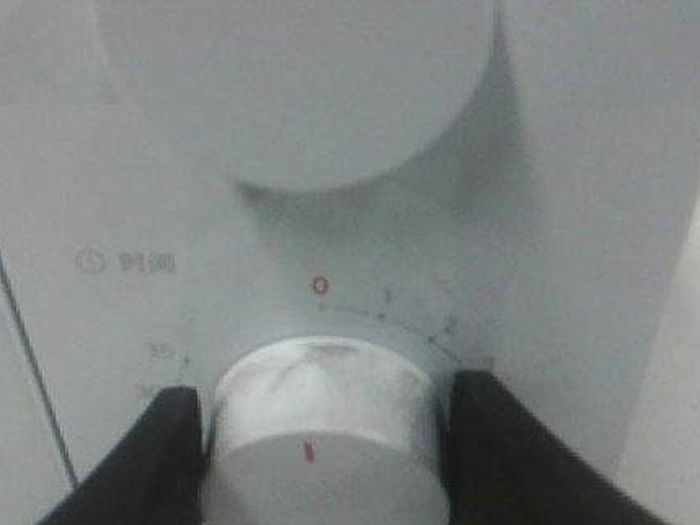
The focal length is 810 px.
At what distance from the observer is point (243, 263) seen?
109 mm

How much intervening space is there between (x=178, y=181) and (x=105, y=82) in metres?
0.015

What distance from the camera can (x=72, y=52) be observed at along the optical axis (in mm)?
90

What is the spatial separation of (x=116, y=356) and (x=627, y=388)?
0.247 feet

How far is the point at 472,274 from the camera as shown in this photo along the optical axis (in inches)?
4.30

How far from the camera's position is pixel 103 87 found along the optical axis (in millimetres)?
93

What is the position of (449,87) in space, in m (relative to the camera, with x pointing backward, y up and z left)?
(-0.076, 0.016, -0.009)

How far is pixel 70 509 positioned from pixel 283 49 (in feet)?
0.167

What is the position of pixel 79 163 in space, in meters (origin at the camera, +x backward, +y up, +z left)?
(-0.100, 0.012, 0.034)

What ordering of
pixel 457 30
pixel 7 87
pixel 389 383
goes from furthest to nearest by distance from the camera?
pixel 389 383, pixel 7 87, pixel 457 30

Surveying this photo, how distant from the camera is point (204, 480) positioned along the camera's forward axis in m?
0.114

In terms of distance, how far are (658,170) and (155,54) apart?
60 millimetres

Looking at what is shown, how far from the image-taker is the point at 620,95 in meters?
0.093

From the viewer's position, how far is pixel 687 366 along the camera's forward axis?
0.288 metres

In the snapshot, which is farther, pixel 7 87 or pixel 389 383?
pixel 389 383

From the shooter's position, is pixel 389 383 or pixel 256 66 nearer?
pixel 256 66

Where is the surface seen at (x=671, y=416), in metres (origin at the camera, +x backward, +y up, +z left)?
(-0.271, -0.049, -0.102)

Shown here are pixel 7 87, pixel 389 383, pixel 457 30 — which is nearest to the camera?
pixel 457 30

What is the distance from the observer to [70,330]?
118mm

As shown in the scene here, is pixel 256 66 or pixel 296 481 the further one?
pixel 296 481

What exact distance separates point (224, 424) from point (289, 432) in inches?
0.48

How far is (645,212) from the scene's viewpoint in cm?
10.3
